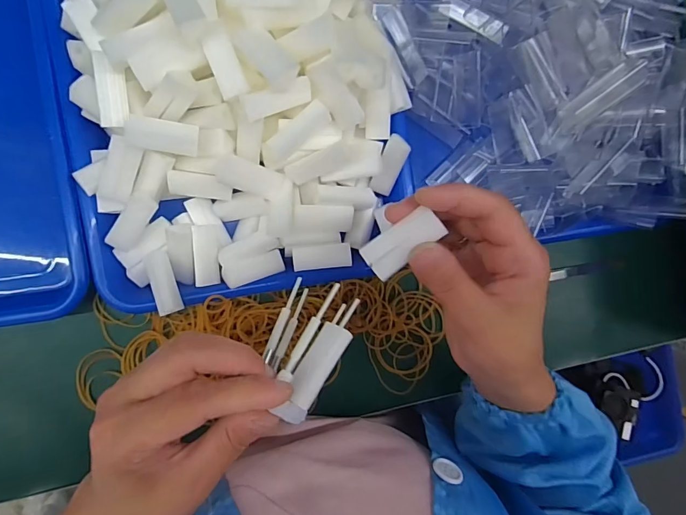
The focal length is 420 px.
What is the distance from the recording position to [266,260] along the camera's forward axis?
1.040 ft

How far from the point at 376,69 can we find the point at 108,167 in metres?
0.188

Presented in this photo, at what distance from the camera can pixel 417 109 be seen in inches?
13.13

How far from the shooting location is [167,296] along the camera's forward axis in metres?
0.294

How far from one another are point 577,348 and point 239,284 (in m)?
0.333

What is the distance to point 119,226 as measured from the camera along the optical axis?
0.934 feet

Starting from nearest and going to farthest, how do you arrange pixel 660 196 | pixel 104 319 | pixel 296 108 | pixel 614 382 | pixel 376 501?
1. pixel 376 501
2. pixel 296 108
3. pixel 104 319
4. pixel 660 196
5. pixel 614 382

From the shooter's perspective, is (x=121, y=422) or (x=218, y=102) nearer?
(x=121, y=422)

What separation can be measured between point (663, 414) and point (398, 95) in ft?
2.350

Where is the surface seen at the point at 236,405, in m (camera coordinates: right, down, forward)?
(-0.048, 0.066, 0.183)

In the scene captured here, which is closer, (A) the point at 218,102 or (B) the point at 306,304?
(A) the point at 218,102

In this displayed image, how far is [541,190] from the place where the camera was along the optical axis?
336mm

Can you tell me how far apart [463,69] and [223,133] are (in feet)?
0.628

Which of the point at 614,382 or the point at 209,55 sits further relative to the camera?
the point at 614,382

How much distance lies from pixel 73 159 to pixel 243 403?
0.224 meters

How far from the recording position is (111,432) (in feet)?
0.576

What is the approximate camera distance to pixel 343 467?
10.63 inches

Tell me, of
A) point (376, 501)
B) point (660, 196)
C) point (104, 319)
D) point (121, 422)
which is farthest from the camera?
point (660, 196)

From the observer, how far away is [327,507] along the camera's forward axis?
0.246 metres

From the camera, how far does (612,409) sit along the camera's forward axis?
65.8cm

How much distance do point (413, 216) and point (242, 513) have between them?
0.199 meters

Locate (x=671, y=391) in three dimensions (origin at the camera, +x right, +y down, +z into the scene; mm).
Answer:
(522, 214, 692)

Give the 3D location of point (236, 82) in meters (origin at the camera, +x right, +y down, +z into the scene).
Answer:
(-0.068, -0.111, 0.260)
